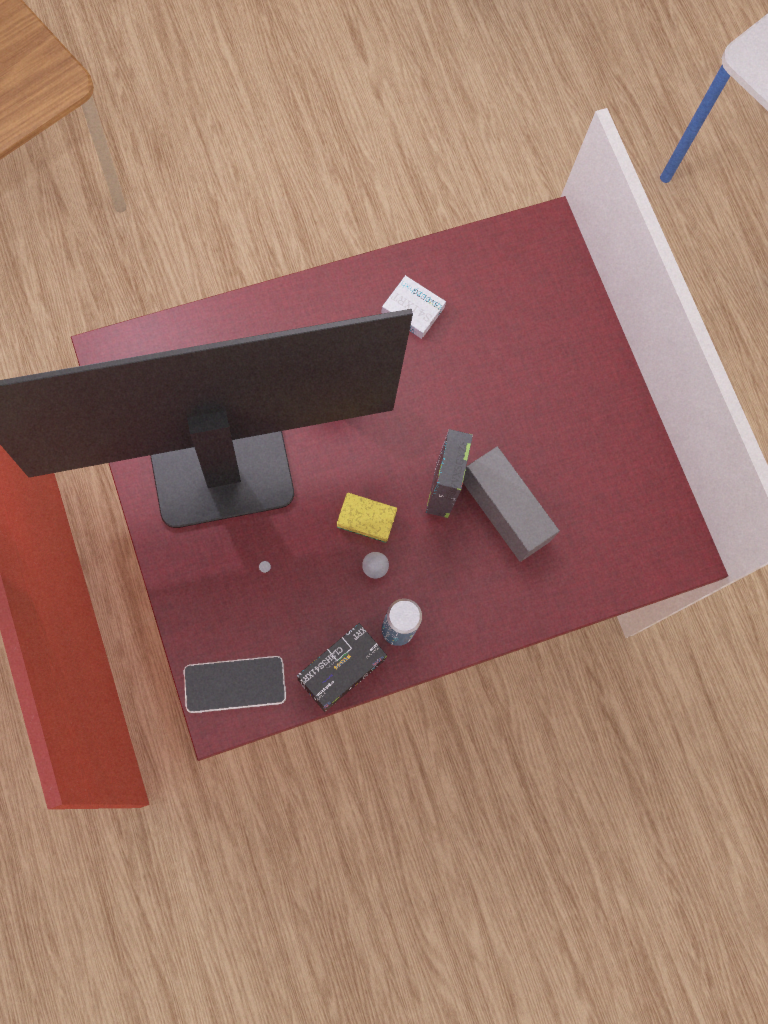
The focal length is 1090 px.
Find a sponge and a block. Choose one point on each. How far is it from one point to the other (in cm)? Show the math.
Sponge: pixel (366, 517), depth ≈ 177.1 cm
Block: pixel (509, 504), depth ≈ 173.9 cm
Gap in the image plane ≈ 22.9 cm
Depth gap = 177.1 - 173.9 = 3.2 cm
Total distance = √(gap in the image plane² + depth gap²) = √(22.9² + 3.2²) = 23.1 cm
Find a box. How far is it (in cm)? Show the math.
Position in the image: (420, 304)
Edges: (392, 293), (434, 320)
Apparent span = √((434 - 392)² + (320 - 293)²) = 50 px
Physical span ≈ 8.7 cm
Distance = focal length × physical span / apparent span = 1090 × 8.7 / 50 = 189.7 cm
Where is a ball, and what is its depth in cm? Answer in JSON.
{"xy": [375, 565], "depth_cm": 173.5}
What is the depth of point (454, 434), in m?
1.666
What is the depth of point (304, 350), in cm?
139.7
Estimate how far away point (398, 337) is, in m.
1.423
